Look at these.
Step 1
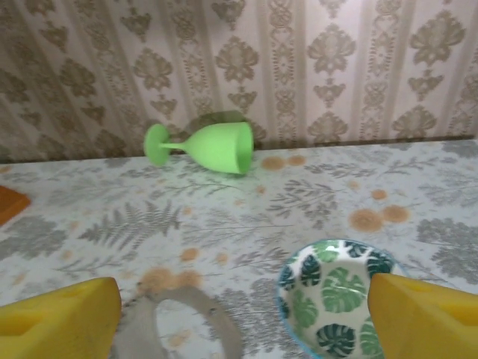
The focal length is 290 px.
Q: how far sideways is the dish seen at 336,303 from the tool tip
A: The left/right gap between the gripper fingers and the dish seen at 336,303 measures 98 millimetres right.
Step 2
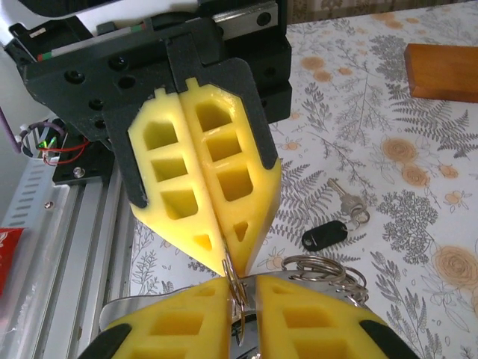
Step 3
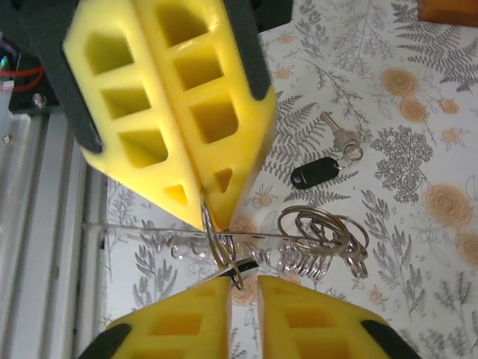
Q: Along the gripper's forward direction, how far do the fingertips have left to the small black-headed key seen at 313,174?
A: Along the gripper's pointing direction, the small black-headed key seen at 313,174 lies ahead of the fingertips by 179 millimetres.
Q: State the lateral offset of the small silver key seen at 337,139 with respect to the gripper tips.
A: Taken left-right from the claw, the small silver key seen at 337,139 is located 98 millimetres right.
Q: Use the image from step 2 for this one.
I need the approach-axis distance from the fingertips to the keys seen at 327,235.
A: The forward offset of the keys seen at 327,235 from the gripper's fingertips along the gripper's pointing direction is 169 millimetres.
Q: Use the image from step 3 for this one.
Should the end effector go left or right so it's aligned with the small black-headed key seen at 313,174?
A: Relative to the end effector, the small black-headed key seen at 313,174 falls on the right.
